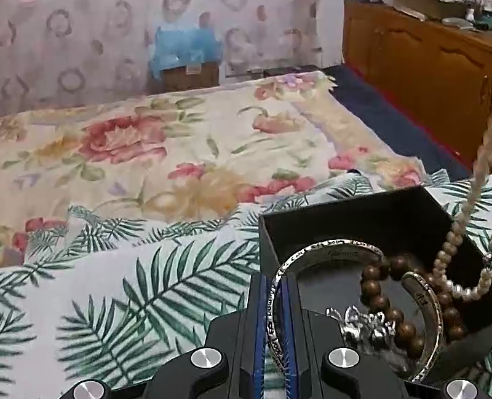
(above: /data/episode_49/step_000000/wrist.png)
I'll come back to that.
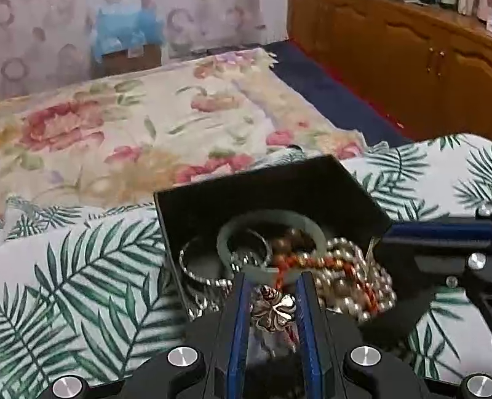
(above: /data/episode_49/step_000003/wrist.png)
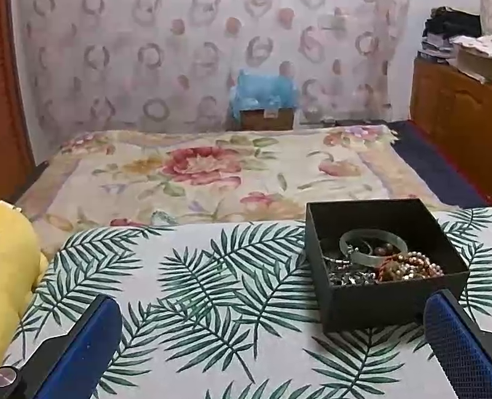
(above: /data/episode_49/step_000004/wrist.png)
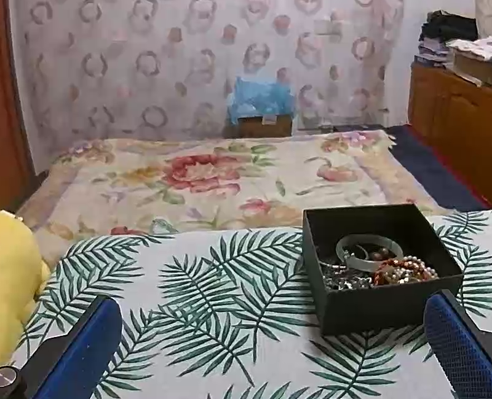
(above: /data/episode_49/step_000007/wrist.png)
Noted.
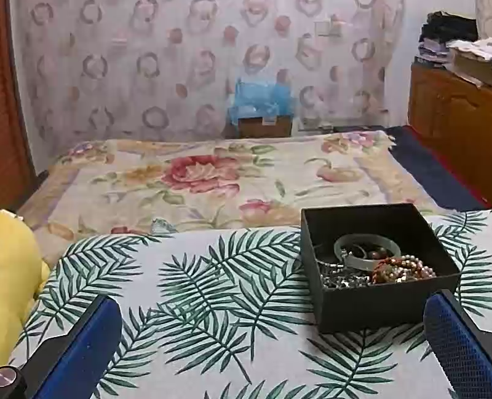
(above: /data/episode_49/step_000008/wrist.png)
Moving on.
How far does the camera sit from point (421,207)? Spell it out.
One thousand thirty millimetres

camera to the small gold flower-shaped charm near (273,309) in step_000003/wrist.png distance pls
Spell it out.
One hundred thirty millimetres

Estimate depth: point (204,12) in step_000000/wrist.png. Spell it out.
One thousand eight hundred forty-one millimetres

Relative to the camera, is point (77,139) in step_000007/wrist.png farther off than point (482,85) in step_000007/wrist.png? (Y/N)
Y

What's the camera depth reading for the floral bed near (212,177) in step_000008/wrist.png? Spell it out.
One thousand two hundred sixty-four millimetres

